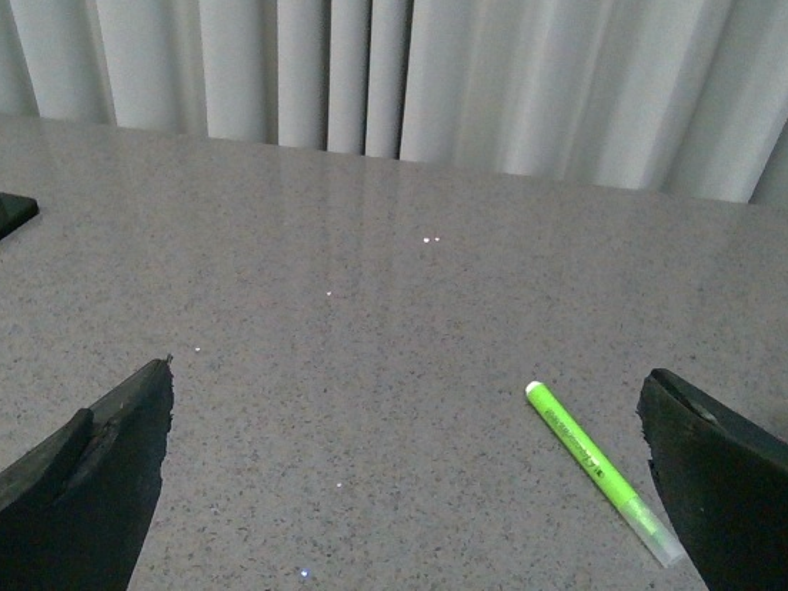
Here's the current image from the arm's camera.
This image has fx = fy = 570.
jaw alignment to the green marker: right: 144 mm / down: 215 mm
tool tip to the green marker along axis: 156 mm
